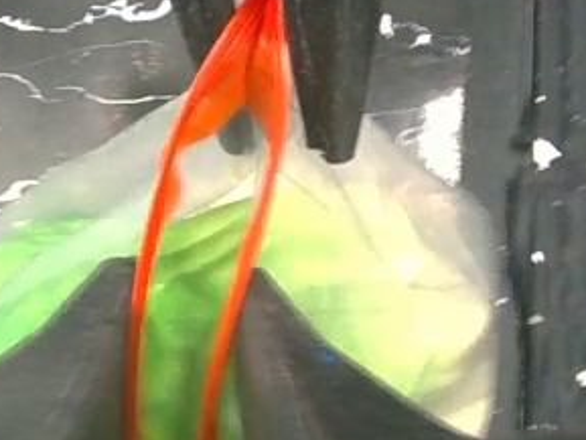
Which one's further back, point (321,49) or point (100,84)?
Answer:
The more distant is point (100,84).
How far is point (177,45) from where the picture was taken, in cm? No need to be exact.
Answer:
Its depth is about 40 cm.
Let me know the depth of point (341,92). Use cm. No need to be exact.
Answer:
Approximately 13 cm.
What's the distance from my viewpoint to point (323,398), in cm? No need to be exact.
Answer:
9 cm, roughly.
